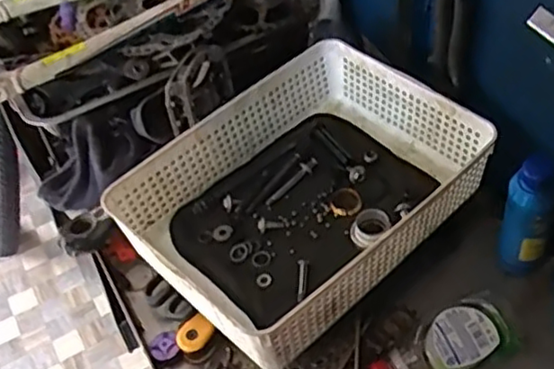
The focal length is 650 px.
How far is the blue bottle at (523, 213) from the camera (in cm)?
63.4
